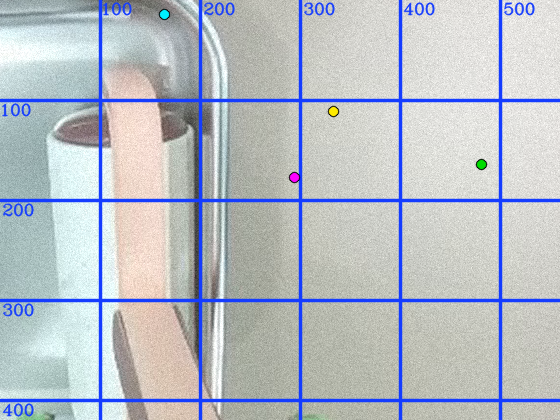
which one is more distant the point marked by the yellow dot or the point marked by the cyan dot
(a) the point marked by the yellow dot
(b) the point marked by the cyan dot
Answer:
(a)
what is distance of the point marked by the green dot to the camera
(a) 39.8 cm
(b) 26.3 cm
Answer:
(b)
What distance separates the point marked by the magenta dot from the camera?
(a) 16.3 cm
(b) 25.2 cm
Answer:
(b)
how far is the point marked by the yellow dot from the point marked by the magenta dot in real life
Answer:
2.7 cm
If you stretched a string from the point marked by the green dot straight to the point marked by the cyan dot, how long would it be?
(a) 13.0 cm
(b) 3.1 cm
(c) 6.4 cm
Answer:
(a)
